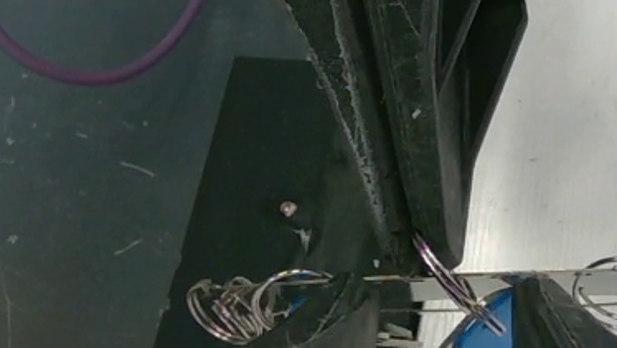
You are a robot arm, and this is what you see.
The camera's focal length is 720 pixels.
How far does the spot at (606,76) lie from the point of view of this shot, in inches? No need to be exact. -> approximately 14 in
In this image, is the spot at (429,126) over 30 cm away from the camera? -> no
